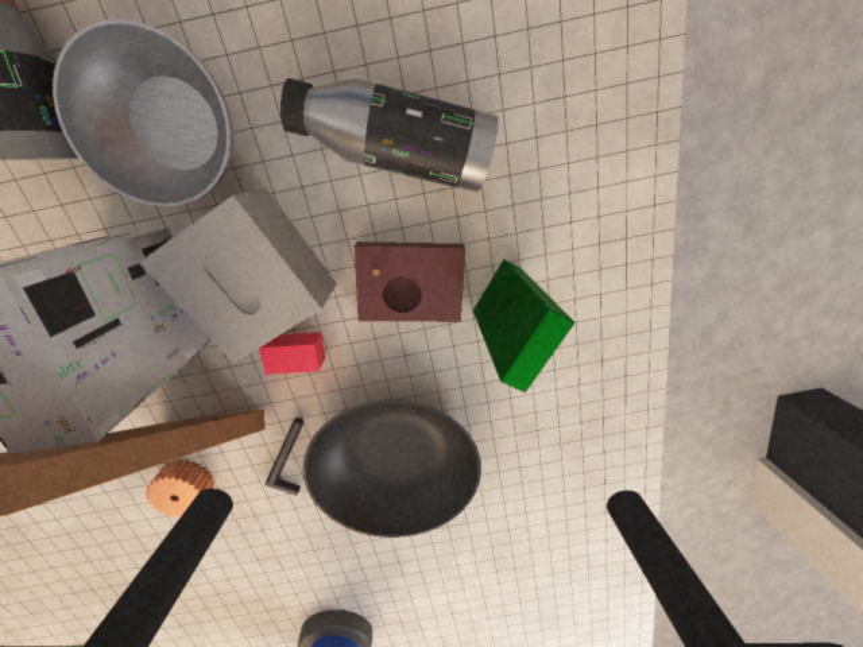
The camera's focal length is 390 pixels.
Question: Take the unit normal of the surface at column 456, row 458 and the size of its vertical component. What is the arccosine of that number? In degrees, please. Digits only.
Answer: 37

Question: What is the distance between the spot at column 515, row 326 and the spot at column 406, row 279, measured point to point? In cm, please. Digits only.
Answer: 10.9

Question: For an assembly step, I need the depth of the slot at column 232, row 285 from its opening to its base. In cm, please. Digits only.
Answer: 0.3

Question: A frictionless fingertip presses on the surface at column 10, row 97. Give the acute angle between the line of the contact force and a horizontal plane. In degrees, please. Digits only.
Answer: 58

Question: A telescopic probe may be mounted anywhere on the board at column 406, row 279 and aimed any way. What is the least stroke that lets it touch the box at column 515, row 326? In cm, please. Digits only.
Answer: 1.1

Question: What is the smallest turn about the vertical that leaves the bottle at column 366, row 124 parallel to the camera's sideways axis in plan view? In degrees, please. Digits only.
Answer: 13

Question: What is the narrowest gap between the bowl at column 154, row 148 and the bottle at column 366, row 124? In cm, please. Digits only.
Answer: 3.1

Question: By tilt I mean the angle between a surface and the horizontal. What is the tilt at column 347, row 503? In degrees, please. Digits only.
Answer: 45

